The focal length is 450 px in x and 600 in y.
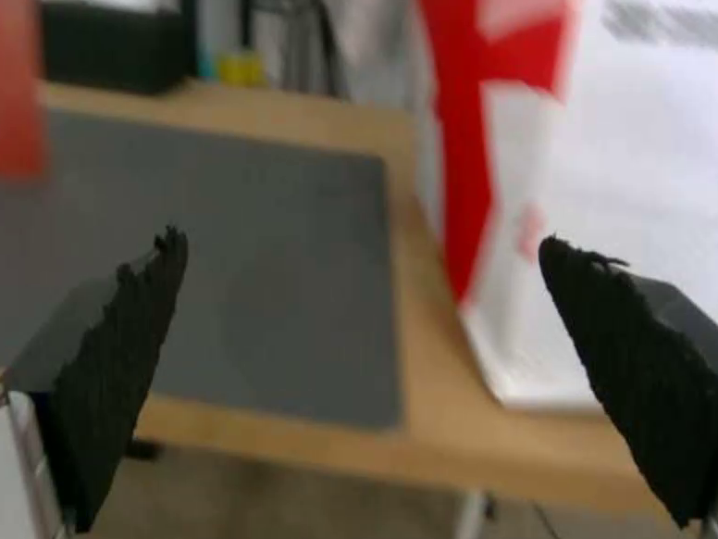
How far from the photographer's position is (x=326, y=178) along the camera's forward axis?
50.3 cm

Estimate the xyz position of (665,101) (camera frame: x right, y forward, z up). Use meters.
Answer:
(0.141, 0.213, 0.058)

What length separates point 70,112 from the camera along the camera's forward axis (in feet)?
1.851

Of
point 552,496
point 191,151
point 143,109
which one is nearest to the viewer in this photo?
point 552,496

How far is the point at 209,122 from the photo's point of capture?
23.98 inches

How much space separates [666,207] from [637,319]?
0.521ft

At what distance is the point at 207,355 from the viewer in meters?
0.266

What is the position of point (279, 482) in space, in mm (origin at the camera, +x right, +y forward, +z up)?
(-210, 1180, -418)

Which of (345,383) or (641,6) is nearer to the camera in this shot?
(641,6)

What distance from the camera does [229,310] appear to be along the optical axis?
0.994 ft

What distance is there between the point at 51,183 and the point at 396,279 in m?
0.329

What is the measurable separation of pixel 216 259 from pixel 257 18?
159.0cm

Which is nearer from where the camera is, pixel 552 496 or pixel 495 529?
pixel 552 496

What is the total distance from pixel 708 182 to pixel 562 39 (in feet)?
0.285

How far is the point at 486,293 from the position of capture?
0.264 metres

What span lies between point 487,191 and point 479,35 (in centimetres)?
6.4

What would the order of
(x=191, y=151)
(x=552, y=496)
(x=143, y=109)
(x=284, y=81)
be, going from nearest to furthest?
(x=552, y=496)
(x=191, y=151)
(x=143, y=109)
(x=284, y=81)

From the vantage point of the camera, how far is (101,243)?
1.116 feet

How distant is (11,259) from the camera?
1.007 ft

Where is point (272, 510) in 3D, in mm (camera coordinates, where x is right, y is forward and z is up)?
(-218, 1119, -449)

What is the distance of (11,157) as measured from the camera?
1.280 ft

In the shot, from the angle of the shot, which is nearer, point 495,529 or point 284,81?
point 495,529

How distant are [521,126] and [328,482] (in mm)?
1098
